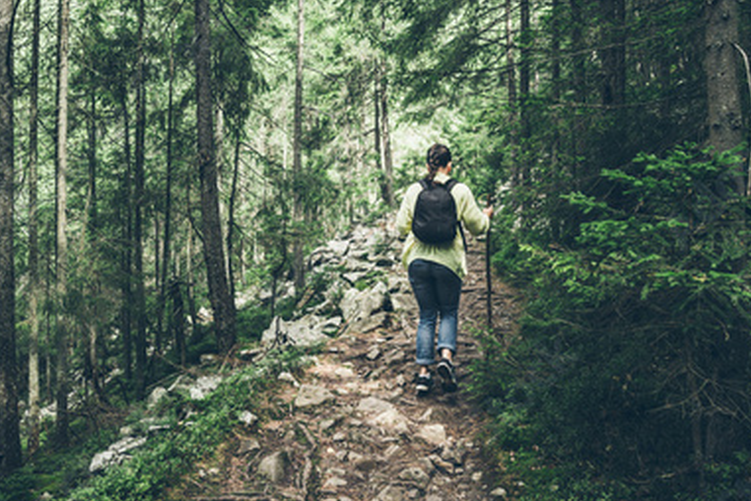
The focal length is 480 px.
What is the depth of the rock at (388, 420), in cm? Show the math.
Endpoints: (370, 421), (408, 421)
True size ≈ 39.1 cm
Apparent size = 408 − 370 = 38 px
Depth = focal length × true size / apparent size = 480 × 39.1 / 38 = 493.9 cm
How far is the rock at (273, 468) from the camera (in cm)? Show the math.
Endpoints: (276, 451), (276, 483)
True size ≈ 27.5 cm
Apparent size = 483 − 451 = 32 px
Depth = focal length × true size / apparent size = 480 × 27.5 / 32 = 412.5 cm
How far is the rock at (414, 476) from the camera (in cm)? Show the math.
Endpoints: (400, 472), (428, 483)
True size ≈ 25.6 cm
Apparent size = √((428 − 400)² + (483 − 472)²) = 30 px
Depth = focal length × true size / apparent size = 480 × 25.6 / 30 = 409.6 cm
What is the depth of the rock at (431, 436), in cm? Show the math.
Endpoints: (415, 435), (446, 435)
True size ≈ 30.8 cm
Apparent size = 446 − 415 = 31 px
Depth = focal length × true size / apparent size = 480 × 30.8 / 31 = 476.9 cm
